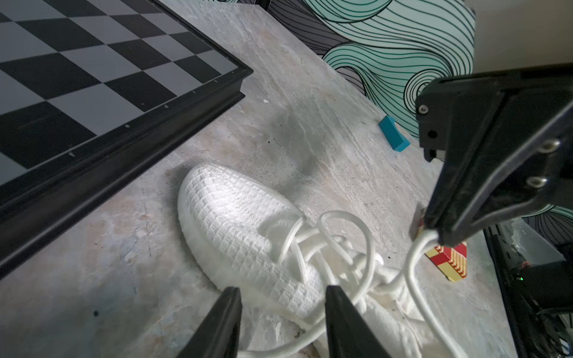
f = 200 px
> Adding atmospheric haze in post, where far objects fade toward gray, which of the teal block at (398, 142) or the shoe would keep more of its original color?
the shoe
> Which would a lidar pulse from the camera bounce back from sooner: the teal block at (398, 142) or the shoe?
the shoe
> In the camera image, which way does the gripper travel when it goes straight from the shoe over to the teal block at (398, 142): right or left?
right
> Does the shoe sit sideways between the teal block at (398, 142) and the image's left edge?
yes
